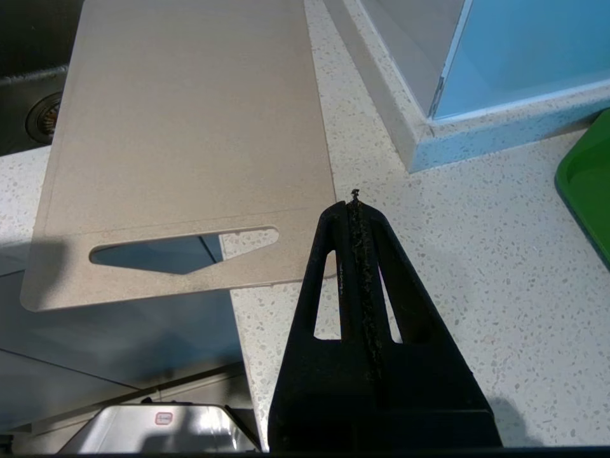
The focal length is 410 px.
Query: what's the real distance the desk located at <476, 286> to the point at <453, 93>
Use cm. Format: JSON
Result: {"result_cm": 14}
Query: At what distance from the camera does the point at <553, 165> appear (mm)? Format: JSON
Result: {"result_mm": 340}
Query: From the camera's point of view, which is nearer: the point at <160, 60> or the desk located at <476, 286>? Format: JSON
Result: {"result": "desk located at <476, 286>"}
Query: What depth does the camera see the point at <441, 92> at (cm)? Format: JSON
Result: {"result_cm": 29}
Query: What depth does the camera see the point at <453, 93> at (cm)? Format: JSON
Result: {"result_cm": 29}
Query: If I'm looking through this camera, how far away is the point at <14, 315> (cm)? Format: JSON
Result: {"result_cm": 42}
